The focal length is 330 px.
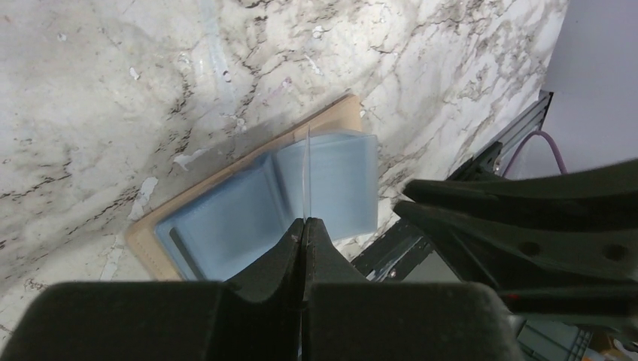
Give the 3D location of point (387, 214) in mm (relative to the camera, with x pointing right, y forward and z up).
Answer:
(68, 337, -31)

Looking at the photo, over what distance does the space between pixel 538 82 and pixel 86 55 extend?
0.638 meters

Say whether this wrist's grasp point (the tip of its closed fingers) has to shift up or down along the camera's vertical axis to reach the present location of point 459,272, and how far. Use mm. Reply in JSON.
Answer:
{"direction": "down", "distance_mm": 41}

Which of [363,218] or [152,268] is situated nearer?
[152,268]

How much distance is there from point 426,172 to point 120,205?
305 millimetres

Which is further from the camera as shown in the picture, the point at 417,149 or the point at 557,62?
the point at 557,62

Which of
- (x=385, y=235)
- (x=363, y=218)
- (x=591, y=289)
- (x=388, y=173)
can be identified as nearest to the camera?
(x=591, y=289)

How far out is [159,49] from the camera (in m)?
0.129

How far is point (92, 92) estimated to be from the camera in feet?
0.392

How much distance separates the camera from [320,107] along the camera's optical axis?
8.13 inches

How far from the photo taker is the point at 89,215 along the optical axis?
0.446ft

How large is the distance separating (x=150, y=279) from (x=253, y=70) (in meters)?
0.122

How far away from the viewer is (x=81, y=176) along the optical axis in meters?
0.128

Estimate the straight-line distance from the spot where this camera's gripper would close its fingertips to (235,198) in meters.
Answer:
0.046

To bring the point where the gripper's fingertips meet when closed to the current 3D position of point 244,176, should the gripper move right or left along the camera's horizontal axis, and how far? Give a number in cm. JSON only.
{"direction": "left", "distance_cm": 3.4}

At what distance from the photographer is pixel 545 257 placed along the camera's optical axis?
15.6 cm

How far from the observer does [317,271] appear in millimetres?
85

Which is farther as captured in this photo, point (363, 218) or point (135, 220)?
point (363, 218)

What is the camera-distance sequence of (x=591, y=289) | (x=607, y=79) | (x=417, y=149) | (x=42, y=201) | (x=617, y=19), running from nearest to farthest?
(x=42, y=201), (x=591, y=289), (x=417, y=149), (x=617, y=19), (x=607, y=79)

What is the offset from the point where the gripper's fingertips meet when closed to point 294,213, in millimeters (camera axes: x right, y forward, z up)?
(-10, 56, 0)

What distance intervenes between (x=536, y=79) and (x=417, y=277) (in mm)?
380

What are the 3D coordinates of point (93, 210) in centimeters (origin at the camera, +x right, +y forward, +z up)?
(-9.6, 13.6, -1.1)

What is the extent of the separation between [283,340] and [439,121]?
0.318 m

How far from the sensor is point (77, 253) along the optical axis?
13.8 cm

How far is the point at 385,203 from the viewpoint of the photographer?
0.324 meters

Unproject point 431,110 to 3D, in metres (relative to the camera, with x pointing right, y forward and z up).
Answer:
(0.106, 0.315, 0.071)

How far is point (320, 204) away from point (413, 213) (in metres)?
0.060
